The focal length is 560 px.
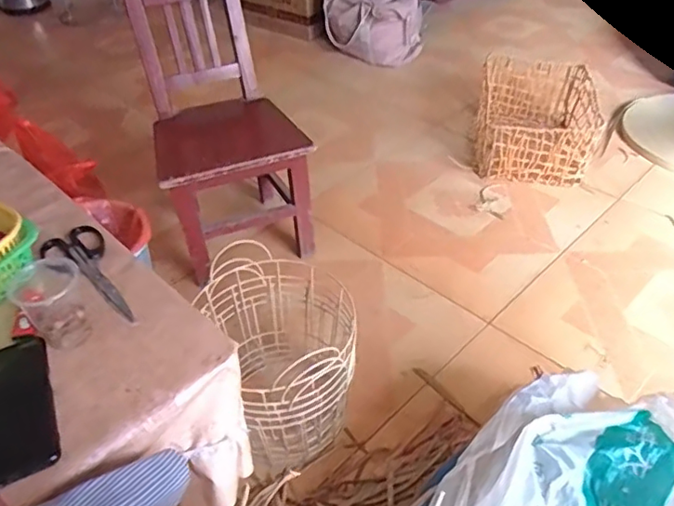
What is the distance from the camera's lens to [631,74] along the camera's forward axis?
2067mm

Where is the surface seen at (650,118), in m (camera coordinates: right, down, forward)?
(0.951, -0.408, 1.713)

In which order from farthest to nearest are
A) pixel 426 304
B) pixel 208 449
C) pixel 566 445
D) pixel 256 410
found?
pixel 426 304 → pixel 256 410 → pixel 566 445 → pixel 208 449

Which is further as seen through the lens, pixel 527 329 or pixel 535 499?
pixel 527 329

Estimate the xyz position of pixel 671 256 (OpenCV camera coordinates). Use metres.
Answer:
(0.769, 0.008, 1.297)

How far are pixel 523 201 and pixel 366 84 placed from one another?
90.7 cm

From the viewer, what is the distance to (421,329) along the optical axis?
1.17 metres

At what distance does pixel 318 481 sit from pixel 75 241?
531mm

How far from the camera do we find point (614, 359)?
107.9cm

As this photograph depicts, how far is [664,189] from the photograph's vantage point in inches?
57.56

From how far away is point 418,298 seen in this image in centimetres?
123.4

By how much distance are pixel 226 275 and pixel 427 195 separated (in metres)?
0.73

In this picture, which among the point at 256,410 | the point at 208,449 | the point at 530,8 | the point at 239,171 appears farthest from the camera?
the point at 530,8

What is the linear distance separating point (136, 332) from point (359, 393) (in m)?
0.54

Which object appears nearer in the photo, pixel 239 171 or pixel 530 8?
pixel 239 171

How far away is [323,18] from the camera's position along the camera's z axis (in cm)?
220.7

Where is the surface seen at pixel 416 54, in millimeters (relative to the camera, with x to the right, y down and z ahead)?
(302, -750, 2133)

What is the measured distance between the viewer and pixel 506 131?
1.43 m

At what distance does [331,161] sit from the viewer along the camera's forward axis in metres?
1.54

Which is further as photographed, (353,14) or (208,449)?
(353,14)

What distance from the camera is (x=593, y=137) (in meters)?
1.40

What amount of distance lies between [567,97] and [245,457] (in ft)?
4.79

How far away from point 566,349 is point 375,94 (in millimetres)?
1317
